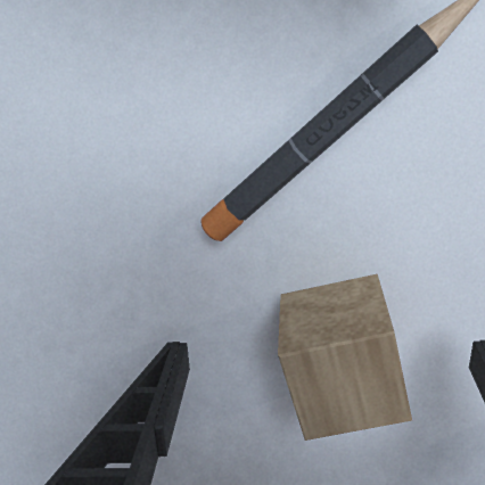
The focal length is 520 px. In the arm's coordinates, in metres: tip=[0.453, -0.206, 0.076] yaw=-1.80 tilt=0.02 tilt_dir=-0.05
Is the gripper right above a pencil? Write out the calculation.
Pencil: pixel (339, 116)
Spot straight below the gripper: (324, 298)
Offset right in the image ≈ 0.002 m
Offset up in the image ≈ 0.062 m
Image right, in the arm's axes = (cos(yaw), sin(yaw)) = (cos(-1.80), sin(-1.80)) = (-0.227, -0.974)
Image up, in the arm's axes = (-sin(yaw), cos(yaw)) = (0.974, -0.227)
Move = offset right × image right + offset up × image up = 0.002 × (-0.227, -0.974) + 0.062 × (0.974, -0.227) = (0.060, -0.016) m
Target = tip + move = (0.453, -0.206) + (0.060, -0.016) = (0.513, -0.222) m
Distance to move = √(0.060² + (-0.016)²) = 0.062 m
Lined up (within 0.02 m)? 0.062 ≥ 0.02, so no
